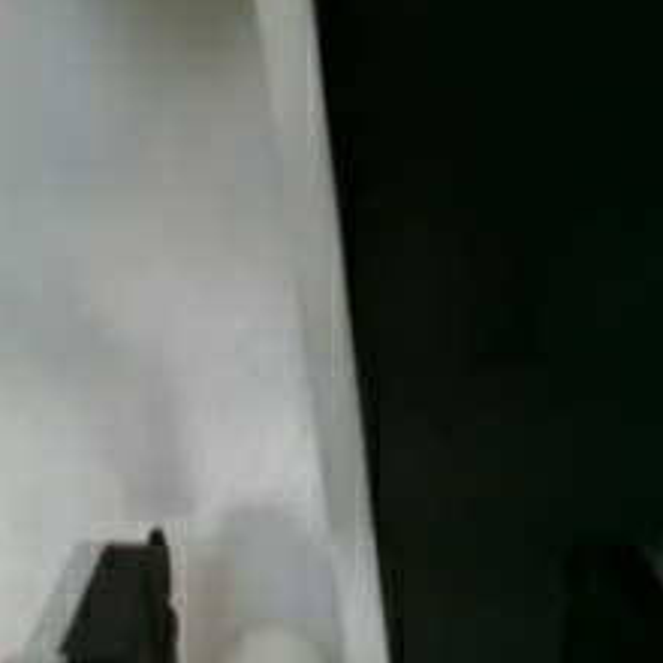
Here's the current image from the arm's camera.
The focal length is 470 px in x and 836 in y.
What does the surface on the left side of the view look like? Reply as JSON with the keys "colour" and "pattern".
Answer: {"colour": "pale grey-white", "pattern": "plain"}
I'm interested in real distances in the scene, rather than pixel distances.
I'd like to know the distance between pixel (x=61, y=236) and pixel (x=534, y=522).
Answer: 10.7 centimeters
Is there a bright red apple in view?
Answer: No, there is no bright red apple in view.
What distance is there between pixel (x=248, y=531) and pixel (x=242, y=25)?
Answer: 5.7 centimeters
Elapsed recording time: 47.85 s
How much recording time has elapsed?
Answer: 47.85 s
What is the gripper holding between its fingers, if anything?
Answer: Nothing that can be seen
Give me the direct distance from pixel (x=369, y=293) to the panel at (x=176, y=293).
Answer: 3.7 centimeters
